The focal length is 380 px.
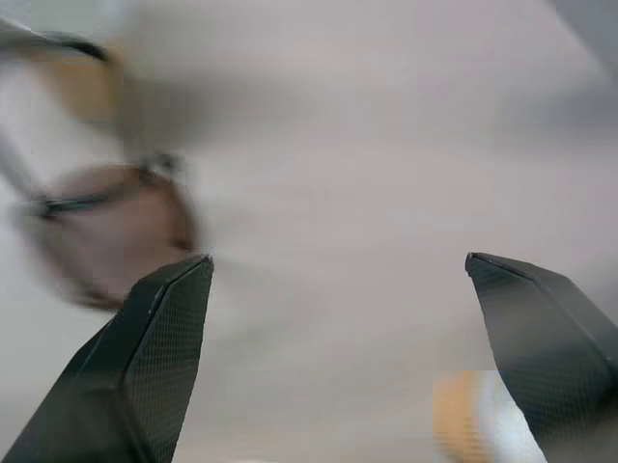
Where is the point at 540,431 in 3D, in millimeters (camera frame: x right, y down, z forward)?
(45, 38, 72)

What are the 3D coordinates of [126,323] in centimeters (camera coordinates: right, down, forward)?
(-3.1, 1.6, 6.6)

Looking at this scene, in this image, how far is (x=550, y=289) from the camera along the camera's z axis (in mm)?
72

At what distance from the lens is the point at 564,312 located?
6.7 cm

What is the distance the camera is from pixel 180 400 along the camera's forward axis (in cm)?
7.6

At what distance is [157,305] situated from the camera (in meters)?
0.070

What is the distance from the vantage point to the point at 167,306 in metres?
0.072

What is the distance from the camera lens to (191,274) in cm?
8.6

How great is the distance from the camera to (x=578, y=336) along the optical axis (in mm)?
63

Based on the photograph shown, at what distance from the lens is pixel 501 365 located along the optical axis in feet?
0.278

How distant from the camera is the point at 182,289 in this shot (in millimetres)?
80
